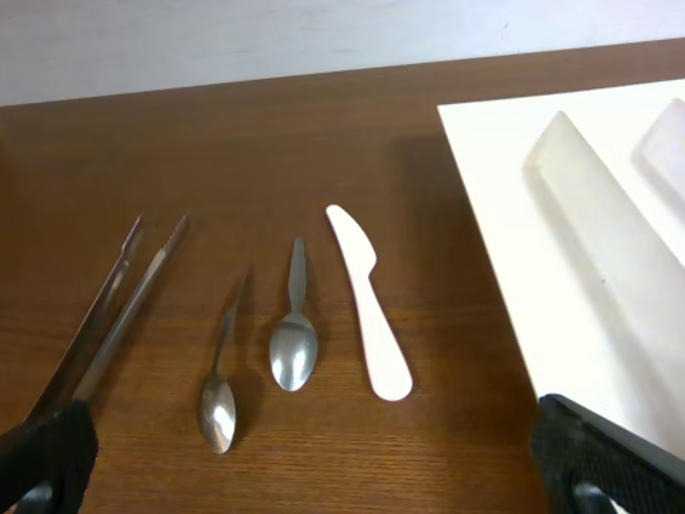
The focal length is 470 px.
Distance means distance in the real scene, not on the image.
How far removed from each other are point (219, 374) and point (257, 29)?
1.462 ft

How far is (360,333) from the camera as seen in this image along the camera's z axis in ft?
0.938

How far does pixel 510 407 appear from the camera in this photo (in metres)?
0.244

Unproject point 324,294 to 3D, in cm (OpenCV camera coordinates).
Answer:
(-1.2, 2.5, 31.2)

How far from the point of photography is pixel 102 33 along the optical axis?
0.557m

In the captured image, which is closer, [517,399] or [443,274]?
[517,399]

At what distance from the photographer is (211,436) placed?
240mm

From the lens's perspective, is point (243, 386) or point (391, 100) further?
point (391, 100)

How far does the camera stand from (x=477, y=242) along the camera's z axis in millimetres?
336

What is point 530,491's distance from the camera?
21.4 centimetres

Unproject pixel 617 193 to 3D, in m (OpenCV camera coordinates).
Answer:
(0.168, -0.039, 0.291)

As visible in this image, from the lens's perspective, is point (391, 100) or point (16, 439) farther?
point (391, 100)

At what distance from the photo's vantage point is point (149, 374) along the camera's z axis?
0.906 feet

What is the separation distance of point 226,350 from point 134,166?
0.270m

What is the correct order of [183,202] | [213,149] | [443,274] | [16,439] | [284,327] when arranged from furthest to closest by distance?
[213,149] → [183,202] → [443,274] → [284,327] → [16,439]

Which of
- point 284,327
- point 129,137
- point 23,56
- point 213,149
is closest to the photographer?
point 284,327

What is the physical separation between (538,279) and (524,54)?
1.221 feet

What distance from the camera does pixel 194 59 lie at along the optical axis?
578 millimetres

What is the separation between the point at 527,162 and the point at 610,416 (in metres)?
0.219

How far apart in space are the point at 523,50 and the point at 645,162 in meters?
0.258

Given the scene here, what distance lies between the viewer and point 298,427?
245 millimetres

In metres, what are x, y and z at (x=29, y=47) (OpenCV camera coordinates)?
(-0.403, -0.269, 0.569)

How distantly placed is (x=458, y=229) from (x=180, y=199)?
24.2cm
